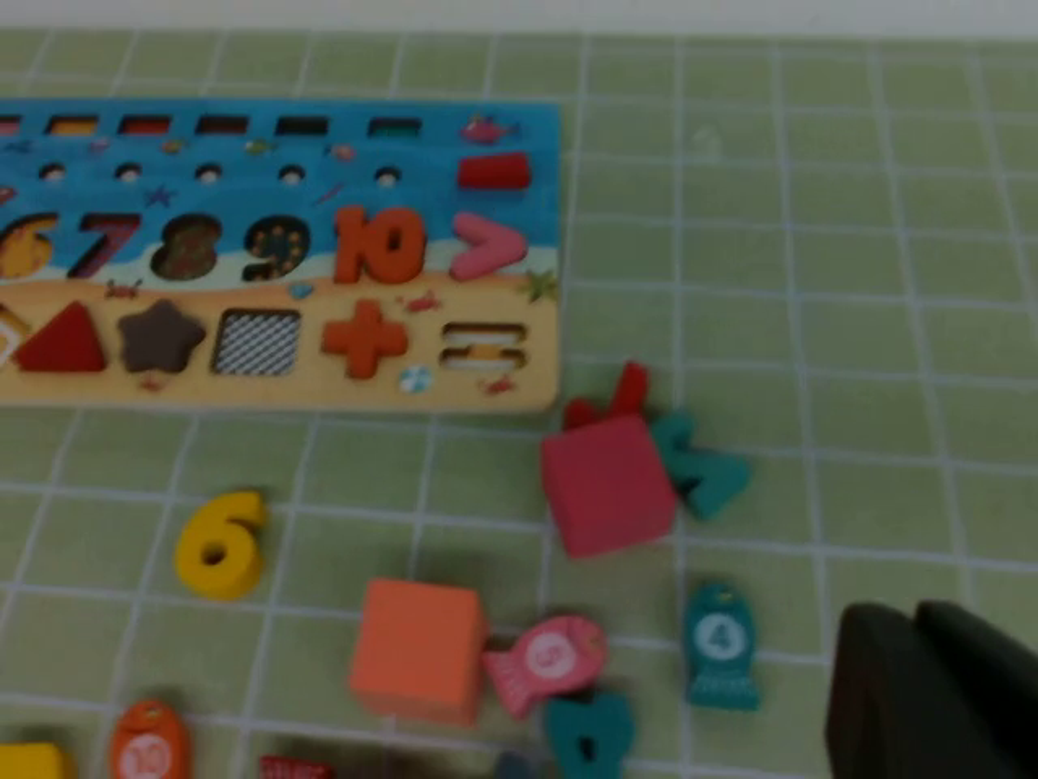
To fit around the star located at x=159, y=336, the fingers should spread 33 mm.
The star located at x=159, y=336 lies at roughly 407 mm from the camera.
The straight-line distance between the red triangle located at x=67, y=344 and the star located at x=159, y=336 is 40 mm.
